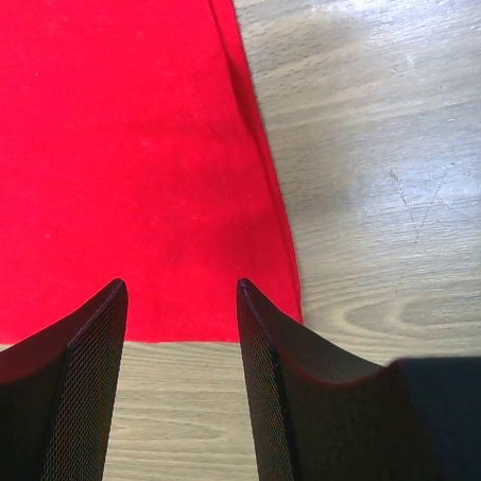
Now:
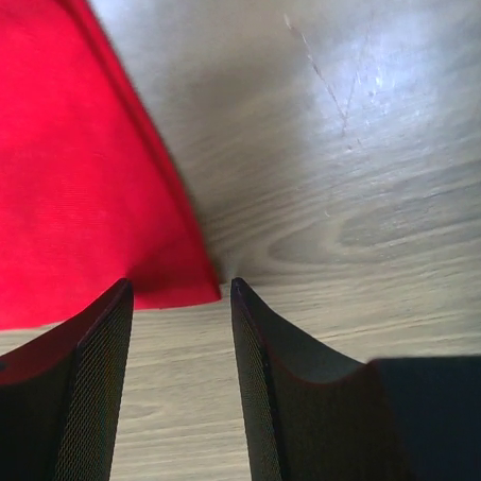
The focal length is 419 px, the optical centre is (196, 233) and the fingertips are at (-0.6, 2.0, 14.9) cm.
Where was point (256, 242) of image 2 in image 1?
[338, 307]
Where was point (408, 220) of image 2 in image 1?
[454, 311]
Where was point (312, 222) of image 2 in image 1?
[382, 300]
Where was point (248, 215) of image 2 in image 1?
[336, 287]
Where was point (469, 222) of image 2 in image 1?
out of view
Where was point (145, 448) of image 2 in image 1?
[201, 470]
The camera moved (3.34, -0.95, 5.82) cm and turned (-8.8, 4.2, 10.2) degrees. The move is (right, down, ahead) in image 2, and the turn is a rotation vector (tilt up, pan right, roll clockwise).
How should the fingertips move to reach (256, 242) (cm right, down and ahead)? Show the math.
Same point in image 1: (338, 307)
Lens distortion: small
Without the rotation = (338, 307) rotated by (8.8, -4.2, -10.2) degrees = (308, 219)
Disparity in x = 308 − 256 = 52 px
Pixels from centre = 308 − 196 = 112 px
Depth = (focal length × move right − pixels from centre × move ahead) ÷ disparity = (419 × 3.34 − 112 × 5.82) ÷ 52 = (1399.46 − 651.84) ÷ 52 = 747.62 ÷ 52 = 14.4 cm
Right of the camera = (x − centre x) × depth ÷ focal length = (256 − 196) × 14.4 ÷ 419 = 2.1 cm
Down from the camera = (y − centre y) × depth ÷ focal length = (242 − 233) × 14.4 ÷ 419 = 0.3 cm
From the fingertips = (right, down, depth) − fingertips = (2.1, 0.3, 14.4) − (-0.6, 2.0, 14.9) = (2.7, -1.7, -0.5) cm
Between the fingers? maybe
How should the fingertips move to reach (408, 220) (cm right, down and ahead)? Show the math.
Same point in image 1: (454, 311)
Lens distortion: small
Without the rotation = (454, 311) rotated by (8.8, -4.2, -10.2) degrees = (415, 203)
Disparity in y = 203 − 220 = -17 px
Pixels from centre = 203 − 233 = -30 px
Depth = (focal length × move down − pixels from centre × move ahead) ÷ disparity = (419 × (-0.95) − (-30) × 5.82) ÷ (-17) = (-398.05 − (-174.6)) ÷ (-17) = -223.45 ÷ (-17) = 13.1 cm
Right of the camera = (x − centre x) × depth ÷ focal length = (408 − 196) × 13.1 ÷ 419 = 6.6 cm
Down from the camera = (y − centre y) × depth ÷ focal length = (220 − 233) × 13.1 ÷ 419 = -0.4 cm
From the fingertips = (right, down, depth) − fingertips = (6.6, -0.4, 13.1) − (-0.6, 2.0, 14.9) = (7.2, -2.4, -1.8) cm
Between the fingers? no
